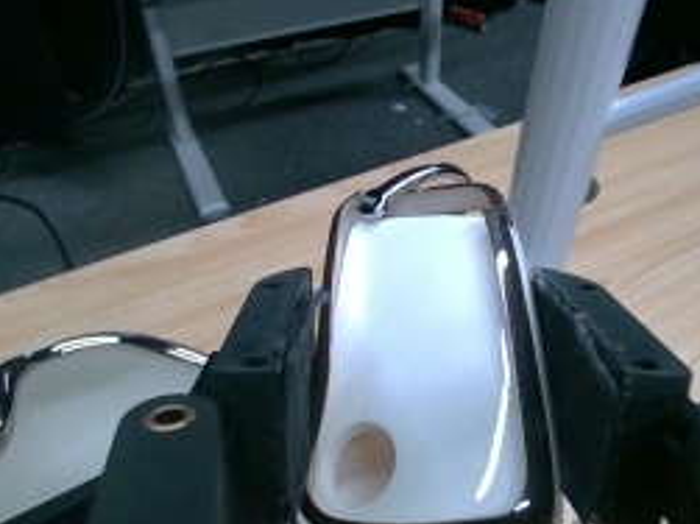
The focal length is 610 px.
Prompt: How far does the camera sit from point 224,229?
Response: ~0.419 m

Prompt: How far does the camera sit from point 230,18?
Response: ~1.593 m

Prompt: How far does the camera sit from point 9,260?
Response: ~1.438 m

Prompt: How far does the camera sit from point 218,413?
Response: ~0.070 m

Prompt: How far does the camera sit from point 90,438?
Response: ~0.229 m

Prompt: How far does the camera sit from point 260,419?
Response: ~0.074 m

